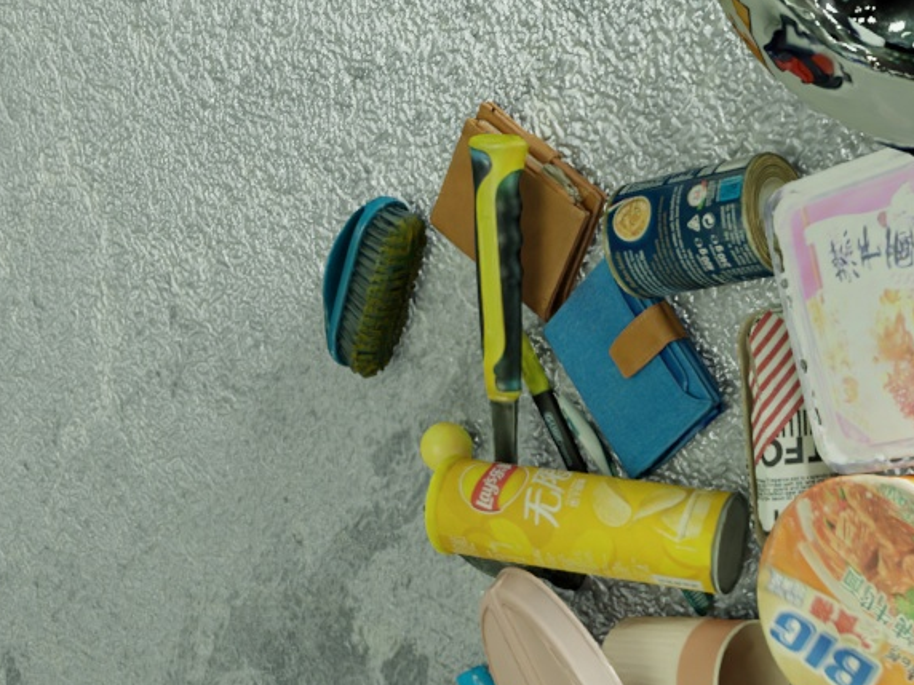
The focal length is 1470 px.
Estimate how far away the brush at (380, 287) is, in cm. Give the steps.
Edge pixels: (393, 197), (348, 368)
Actual size parallel to the image plane ~ 13.7 cm
Apparent size = sqrt((393 - 348)**2 + (368 - 197)**2) = 177 px
Distance from the camera = focal length * actual size / apparent size = 1470 * 13.7 / 177 = 113.8 cm
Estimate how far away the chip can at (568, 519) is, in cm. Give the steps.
Edge pixels: (425, 504), (748, 545)
Actual size parallel to the image plane ~ 22.1 cm
Apparent size = sqrt((748 - 425)**2 + (545 - 504)**2) = 326 px
Distance from the camera = focal length * actual size / apparent size = 1470 * 22.1 / 326 = 99.7 cm
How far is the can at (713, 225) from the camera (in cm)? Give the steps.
Edge pixels: (603, 219), (799, 175)
Actual size parallel to the image plane ~ 12.6 cm
Apparent size = sqrt((799 - 603)**2 + (219 - 175)**2) = 201 px
Distance from the camera = focal length * actual size / apparent size = 1470 * 12.6 / 201 = 92.1 cm
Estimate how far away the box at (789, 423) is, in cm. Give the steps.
Edge pixels: (749, 318), (772, 528)
Actual size parallel to the image plane ~ 13.3 cm
Apparent size = sqrt((772 - 749)**2 + (528 - 318)**2) = 211 px
Distance from the camera = focal length * actual size / apparent size = 1470 * 13.3 / 211 = 92.7 cm
